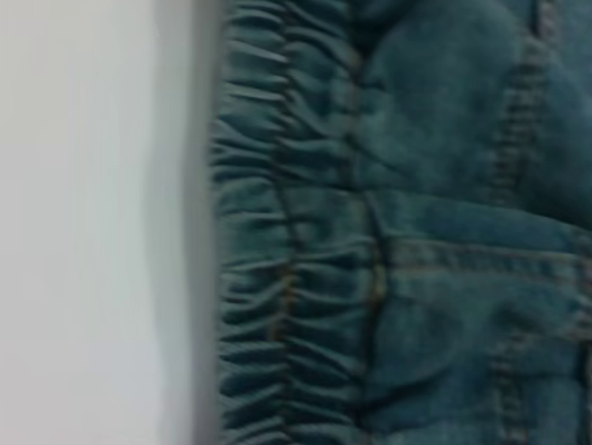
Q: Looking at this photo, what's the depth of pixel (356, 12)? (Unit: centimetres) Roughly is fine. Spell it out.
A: Twenty-four centimetres.
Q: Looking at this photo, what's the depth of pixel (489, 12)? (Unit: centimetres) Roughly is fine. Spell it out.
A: Twenty-six centimetres.
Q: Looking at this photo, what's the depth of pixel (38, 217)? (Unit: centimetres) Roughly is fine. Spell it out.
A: Nineteen centimetres.
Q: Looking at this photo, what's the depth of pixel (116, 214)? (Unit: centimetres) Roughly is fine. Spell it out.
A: Twenty centimetres.
